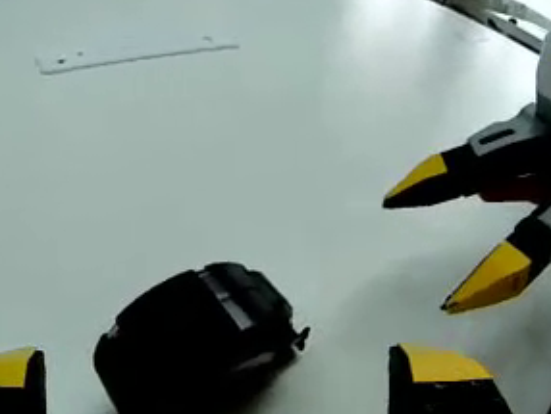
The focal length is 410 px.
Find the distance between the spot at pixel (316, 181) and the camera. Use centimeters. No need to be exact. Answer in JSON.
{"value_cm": 36}

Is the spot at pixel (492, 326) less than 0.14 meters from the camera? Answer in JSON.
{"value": false}

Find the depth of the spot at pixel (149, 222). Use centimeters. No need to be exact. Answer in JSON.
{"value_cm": 28}

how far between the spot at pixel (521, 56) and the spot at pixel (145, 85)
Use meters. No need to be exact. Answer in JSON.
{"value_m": 1.15}

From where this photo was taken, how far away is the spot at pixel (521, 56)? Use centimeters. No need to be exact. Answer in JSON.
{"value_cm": 105}

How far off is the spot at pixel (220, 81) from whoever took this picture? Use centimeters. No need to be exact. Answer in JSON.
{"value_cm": 46}

